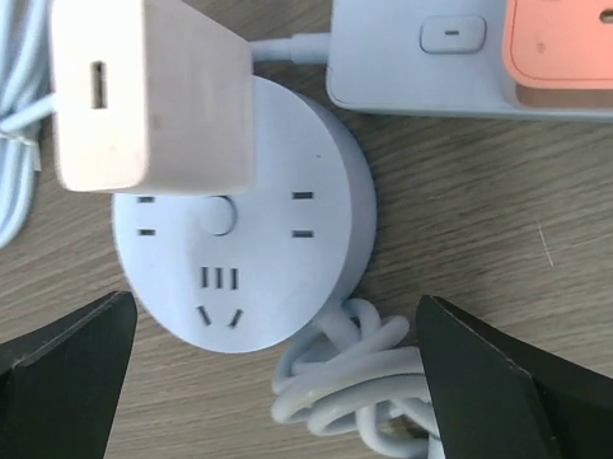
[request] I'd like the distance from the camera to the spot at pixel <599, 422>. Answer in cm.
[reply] Approx. 6.4 centimeters.
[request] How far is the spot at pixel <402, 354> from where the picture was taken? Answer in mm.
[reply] Approx. 150 millimeters.
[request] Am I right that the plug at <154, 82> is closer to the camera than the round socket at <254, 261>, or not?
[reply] Yep.
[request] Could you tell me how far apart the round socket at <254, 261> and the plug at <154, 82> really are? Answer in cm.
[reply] Approx. 7.4 centimeters.
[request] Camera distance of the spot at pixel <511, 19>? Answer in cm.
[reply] Approx. 10.7 centimeters.
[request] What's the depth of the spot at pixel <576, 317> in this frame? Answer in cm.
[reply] Approx. 17.0 centimeters.
